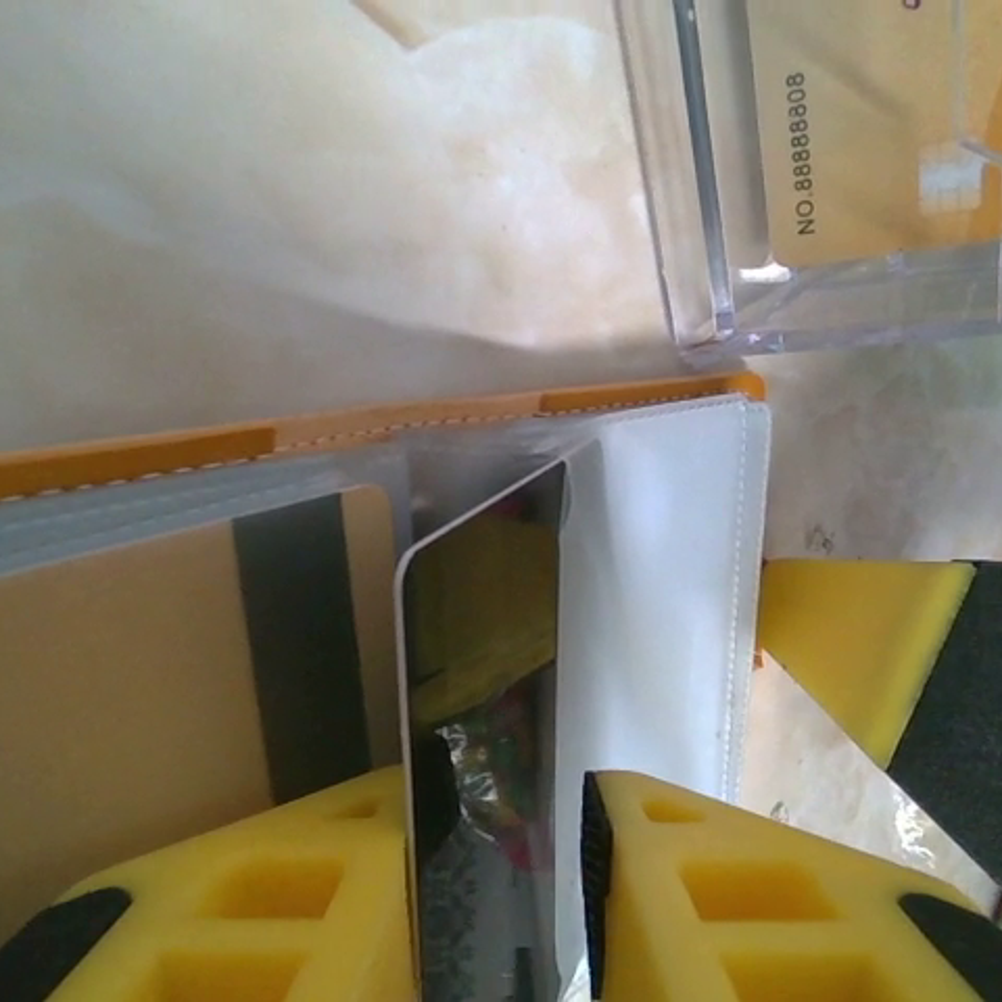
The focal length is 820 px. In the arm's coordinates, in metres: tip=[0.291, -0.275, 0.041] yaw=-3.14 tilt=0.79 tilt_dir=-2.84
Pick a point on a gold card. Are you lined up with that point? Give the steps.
Gold card: pixel (856, 105)
Spot straight below the gripper: (471, 781)
Offset right in the image ≈ 0.076 m
Offset up in the image ≈ 0.087 m
Image right, in the arm's axes = (cos(yaw), sin(yaw)) = (cos(-3.14), sin(-3.14)) = (-1.000, -0.002)
Image up, in the arm's axes = (-sin(yaw), cos(yaw)) = (0.002, -1.000)
Move = offset right × image right + offset up × image up = 0.076 × (-1.000, -0.002) + 0.087 × (0.002, -1.000) = (-0.076, -0.087) m
Goal = tip + move = (0.291, -0.275) + (-0.076, -0.087) = (0.215, -0.362) m
Length of the move = √((-0.076)² + (-0.087)²) = 0.116 m
Lined up (within 0.02 m)? 0.116 ≥ 0.02, so no
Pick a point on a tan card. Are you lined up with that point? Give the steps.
Tan card: pixel (63, 731)
Spot straight below the gripper: (471, 781)
Offset right in the image ≈ -0.042 m
Offset up in the image ≈ 0.020 m
Image right, in the arm's axes = (cos(yaw), sin(yaw)) = (cos(-3.14), sin(-3.14)) = (-1.000, -0.002)
Image up, in the arm's axes = (-sin(yaw), cos(yaw)) = (0.002, -1.000)
Move = offset right × image right + offset up × image up = -0.042 × (-1.000, -0.002) + 0.020 × (0.002, -1.000) = (0.042, -0.020) m
Goal = tip + move = (0.291, -0.275) + (0.042, -0.020) = (0.333, -0.295) m
Length of the move = √(0.042² + (-0.020)²) = 0.047 m
Lined up (within 0.02 m)? 0.047 ≥ 0.02, so no
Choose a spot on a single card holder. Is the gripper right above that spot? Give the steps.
Single card holder: pixel (63, 464)
Spot straight below the gripper: (471, 781)
Offset right in the image ≈ -0.036 m
Offset up in the image ≈ 0.041 m
Image right, in the arm's axes = (cos(yaw), sin(yaw)) = (cos(-3.14), sin(-3.14)) = (-1.000, -0.002)
Image up, in the arm's axes = (-sin(yaw), cos(yaw)) = (0.002, -1.000)
Move = offset right × image right + offset up × image up = -0.036 × (-1.000, -0.002) + 0.041 × (0.002, -1.000) = (0.036, -0.041) m
Goal = tip + move = (0.291, -0.275) + (0.036, -0.041) = (0.327, -0.316) m
Length of the move = √(0.036² + (-0.041)²) = 0.055 m
Lined up (within 0.02 m)? 0.055 ≥ 0.02, so no
